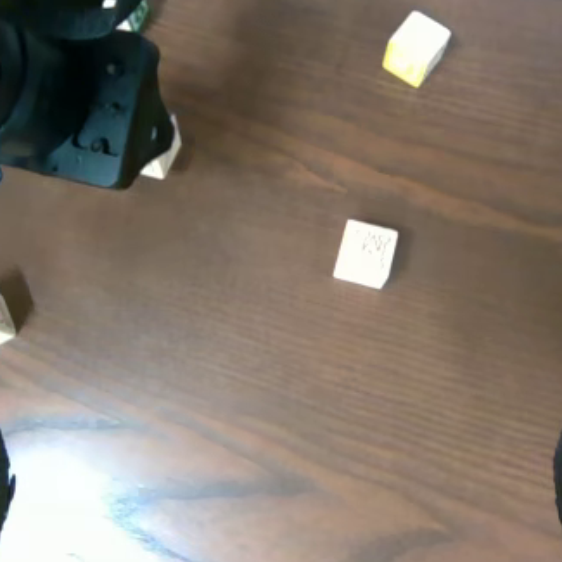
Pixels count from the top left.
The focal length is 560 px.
What would you say the width of the pale block at 369,244 is?
Answer:
3.0 cm
